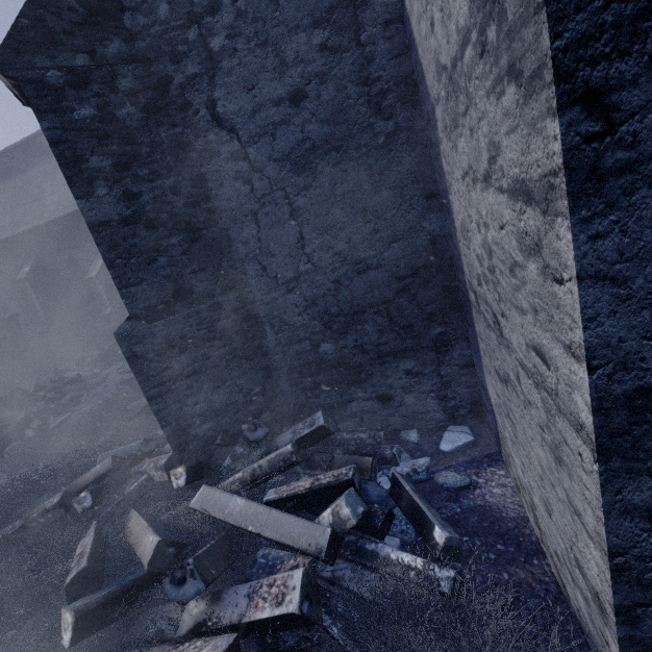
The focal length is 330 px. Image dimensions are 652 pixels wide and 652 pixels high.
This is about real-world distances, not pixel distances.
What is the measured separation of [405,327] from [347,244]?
3.69 ft

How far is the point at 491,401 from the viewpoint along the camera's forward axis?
3.20 meters

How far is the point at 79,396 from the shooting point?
1043cm

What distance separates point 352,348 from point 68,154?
3467 mm

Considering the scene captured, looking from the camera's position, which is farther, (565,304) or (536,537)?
(536,537)

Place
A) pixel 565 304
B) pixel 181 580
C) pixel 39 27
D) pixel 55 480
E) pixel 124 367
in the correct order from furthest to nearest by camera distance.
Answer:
pixel 124 367
pixel 55 480
pixel 39 27
pixel 181 580
pixel 565 304

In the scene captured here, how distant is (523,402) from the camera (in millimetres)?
2029

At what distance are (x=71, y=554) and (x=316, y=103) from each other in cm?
531

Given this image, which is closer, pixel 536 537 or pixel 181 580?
pixel 181 580

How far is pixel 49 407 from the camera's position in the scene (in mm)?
9727

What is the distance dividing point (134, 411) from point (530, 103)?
7104 millimetres

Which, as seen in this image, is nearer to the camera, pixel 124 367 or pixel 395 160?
pixel 395 160

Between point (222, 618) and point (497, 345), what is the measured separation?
2.58 metres

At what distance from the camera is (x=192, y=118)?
11.4 ft

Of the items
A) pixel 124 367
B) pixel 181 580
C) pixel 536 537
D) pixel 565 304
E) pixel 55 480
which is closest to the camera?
pixel 565 304

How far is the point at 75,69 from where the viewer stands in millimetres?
3127

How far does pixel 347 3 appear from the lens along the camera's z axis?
2940 millimetres

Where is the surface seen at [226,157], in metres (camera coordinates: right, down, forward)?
(-1.06, -1.80, 3.54)

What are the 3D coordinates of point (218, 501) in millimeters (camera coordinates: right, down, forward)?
(-1027, 1669, 3176)

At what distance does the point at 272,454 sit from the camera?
3.58 m

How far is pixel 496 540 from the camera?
2.65 m

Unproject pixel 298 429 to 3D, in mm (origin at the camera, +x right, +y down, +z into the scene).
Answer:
(-327, 1221, 3936)

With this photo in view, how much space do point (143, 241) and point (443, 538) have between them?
388 cm
